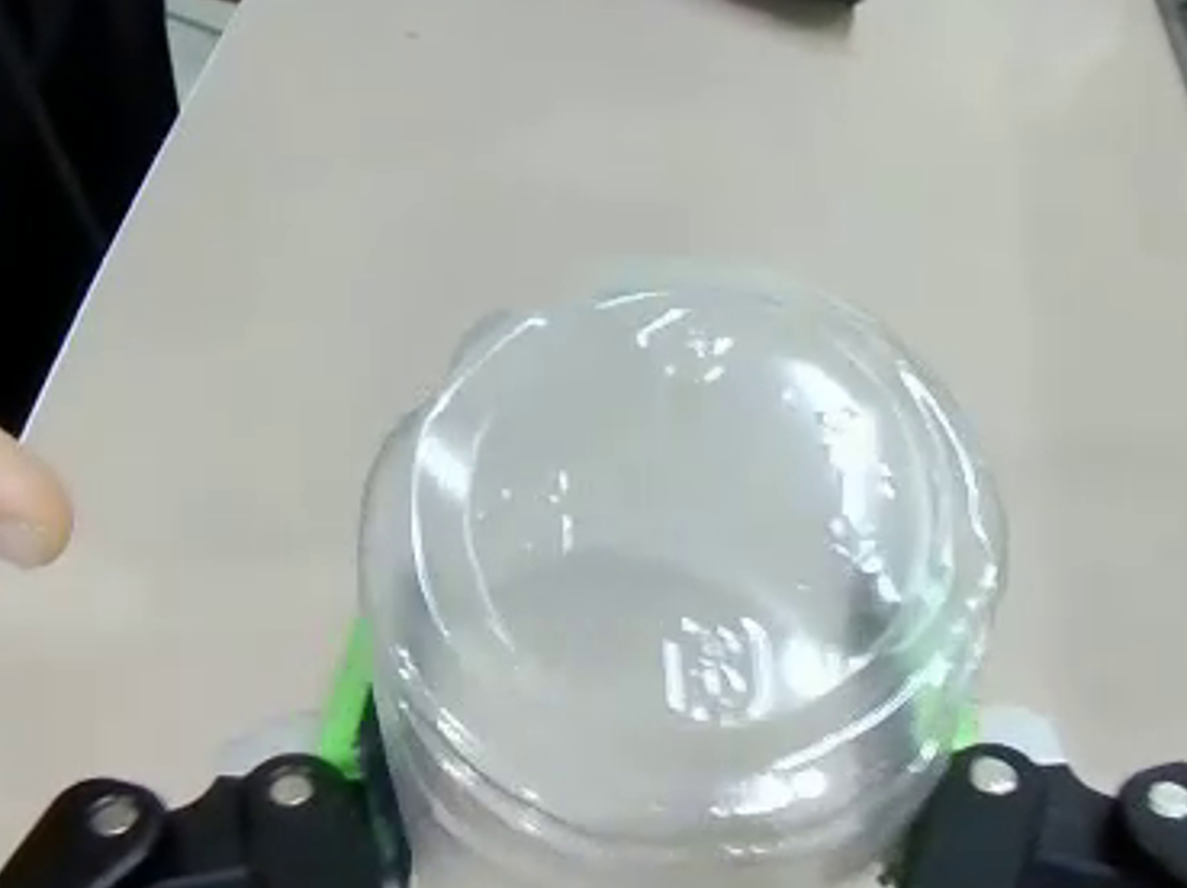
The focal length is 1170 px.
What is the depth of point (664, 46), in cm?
29.7
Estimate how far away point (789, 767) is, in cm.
10.4
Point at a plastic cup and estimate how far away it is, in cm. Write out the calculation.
Pixel: (683, 532)
Edges: (374, 648), (982, 648)
Size in the image = 982 - 374 = 608 px
Real size ≈ 6.2 cm
Distance = focal length × real size / size in the image = 1170 × 6.2 / 608 = 11.9 cm
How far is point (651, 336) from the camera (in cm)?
12.7
